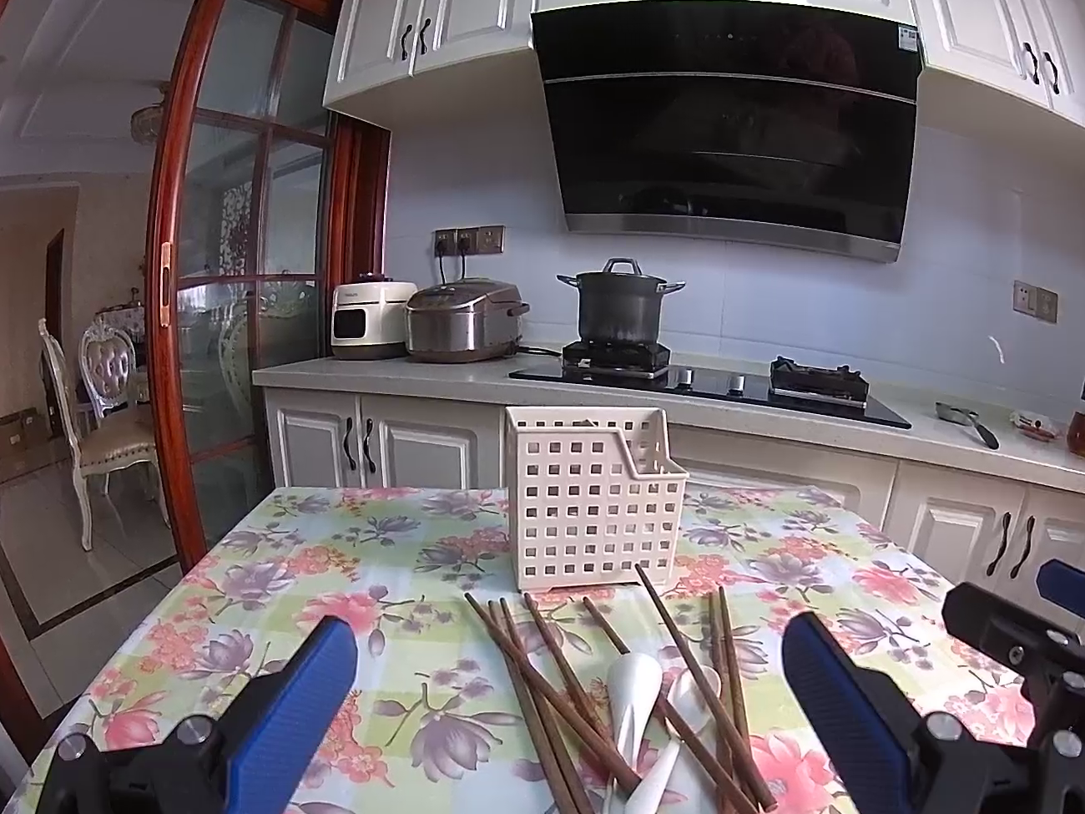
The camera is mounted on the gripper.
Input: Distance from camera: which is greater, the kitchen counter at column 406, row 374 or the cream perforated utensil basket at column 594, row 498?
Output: The kitchen counter, I'd say.
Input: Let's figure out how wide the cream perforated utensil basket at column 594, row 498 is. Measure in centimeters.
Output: Best guess: 14.8 centimeters.
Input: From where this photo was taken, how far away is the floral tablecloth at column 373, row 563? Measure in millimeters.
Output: That's 471 millimeters.
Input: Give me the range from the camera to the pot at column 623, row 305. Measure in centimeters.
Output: The depth is 107.6 centimeters.
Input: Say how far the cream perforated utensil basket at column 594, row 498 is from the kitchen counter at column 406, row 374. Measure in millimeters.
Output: Straight line: 806 millimeters.
